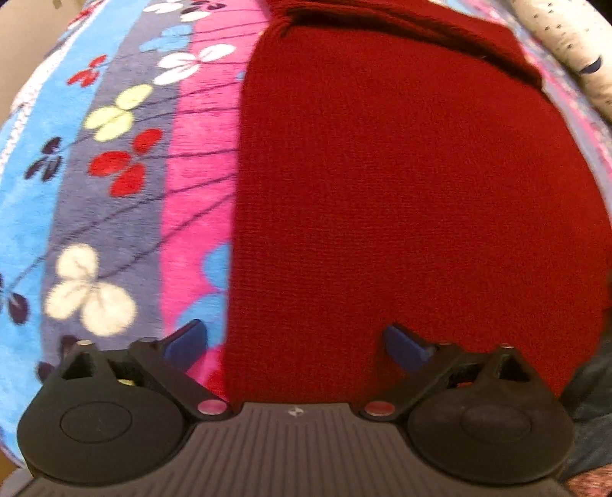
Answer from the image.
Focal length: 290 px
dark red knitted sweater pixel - (x=402, y=183)
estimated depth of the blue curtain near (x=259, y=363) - Not in this picture.
